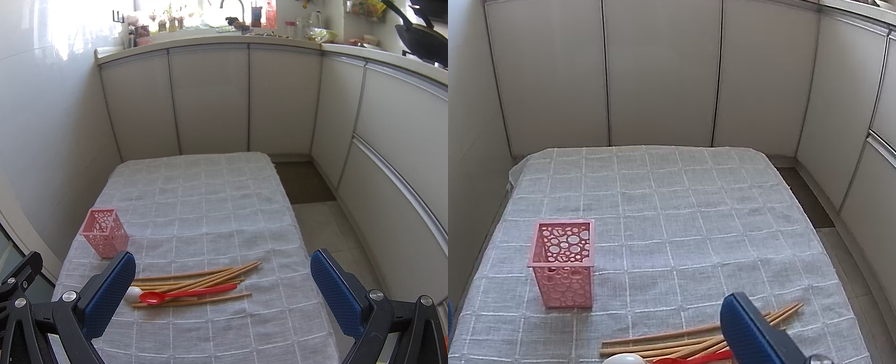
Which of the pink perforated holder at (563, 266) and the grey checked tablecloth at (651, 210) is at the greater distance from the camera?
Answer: the grey checked tablecloth
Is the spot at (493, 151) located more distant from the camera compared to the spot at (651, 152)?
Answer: yes
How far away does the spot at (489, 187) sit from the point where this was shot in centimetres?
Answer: 92.2 centimeters
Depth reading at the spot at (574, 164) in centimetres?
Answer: 70.5 centimeters
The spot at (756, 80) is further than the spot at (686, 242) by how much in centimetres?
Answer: 59.6 centimeters
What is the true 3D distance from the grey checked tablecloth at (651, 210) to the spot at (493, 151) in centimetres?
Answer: 67.9 centimeters
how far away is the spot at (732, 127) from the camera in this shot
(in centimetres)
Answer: 122.6 centimeters
